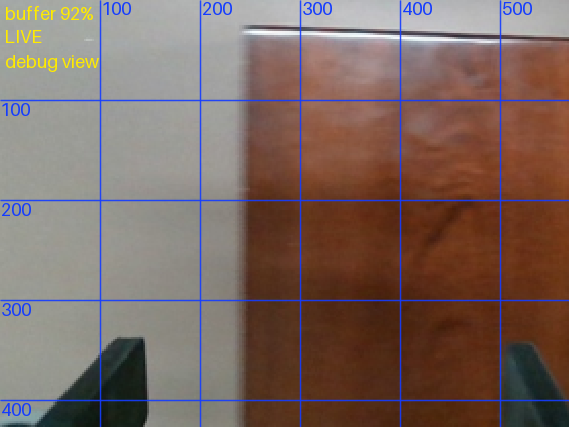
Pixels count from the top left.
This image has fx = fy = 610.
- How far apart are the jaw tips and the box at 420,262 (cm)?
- 26.9 centimetres
